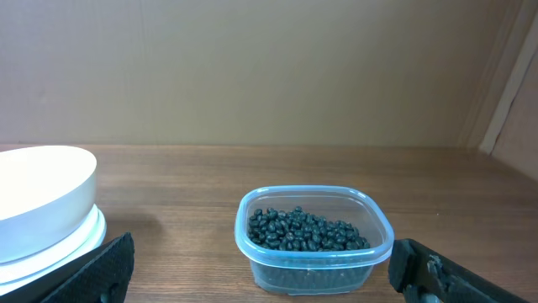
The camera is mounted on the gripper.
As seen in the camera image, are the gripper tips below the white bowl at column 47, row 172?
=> Yep
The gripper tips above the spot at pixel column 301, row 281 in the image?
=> Yep
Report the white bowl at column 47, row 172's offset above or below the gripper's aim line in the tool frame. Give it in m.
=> 0.106 m down
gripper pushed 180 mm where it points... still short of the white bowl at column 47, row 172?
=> Yep
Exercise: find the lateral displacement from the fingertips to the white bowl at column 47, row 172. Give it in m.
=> 0.296 m left
